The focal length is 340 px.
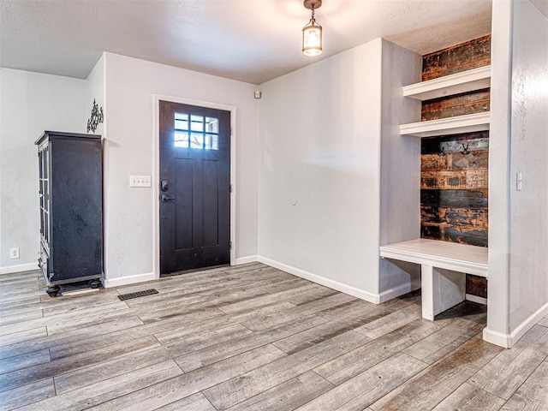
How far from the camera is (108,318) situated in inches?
109

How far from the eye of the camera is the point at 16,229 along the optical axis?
409 cm

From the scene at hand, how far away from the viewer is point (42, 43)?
3209 millimetres

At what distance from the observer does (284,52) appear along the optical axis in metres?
3.40

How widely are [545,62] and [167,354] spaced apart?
3.57 metres

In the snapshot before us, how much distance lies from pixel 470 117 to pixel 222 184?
2.79 m

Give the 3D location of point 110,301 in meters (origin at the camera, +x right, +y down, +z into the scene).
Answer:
(-1.51, 0.89, 3.13)

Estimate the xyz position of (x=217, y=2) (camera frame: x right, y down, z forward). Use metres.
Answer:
(-0.41, -1.47, 2.45)

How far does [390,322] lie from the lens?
270cm

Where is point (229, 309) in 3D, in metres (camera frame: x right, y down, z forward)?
(-0.39, 0.91, 2.95)

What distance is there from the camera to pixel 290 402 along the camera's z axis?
5.61ft

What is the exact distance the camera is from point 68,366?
6.71 ft

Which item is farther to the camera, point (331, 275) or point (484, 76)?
point (331, 275)

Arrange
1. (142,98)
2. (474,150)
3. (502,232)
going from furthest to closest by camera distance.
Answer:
(142,98) → (474,150) → (502,232)

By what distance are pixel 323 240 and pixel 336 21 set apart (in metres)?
2.08

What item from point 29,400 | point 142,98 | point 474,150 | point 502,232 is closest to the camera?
point 29,400

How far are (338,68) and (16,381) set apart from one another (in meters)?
3.50

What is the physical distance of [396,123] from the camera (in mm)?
3189

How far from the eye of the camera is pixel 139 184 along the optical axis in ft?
12.2

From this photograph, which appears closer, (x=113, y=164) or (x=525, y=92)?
(x=525, y=92)

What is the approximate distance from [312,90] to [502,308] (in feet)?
8.80

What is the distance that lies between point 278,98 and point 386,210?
202 centimetres

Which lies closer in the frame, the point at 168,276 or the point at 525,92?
the point at 525,92
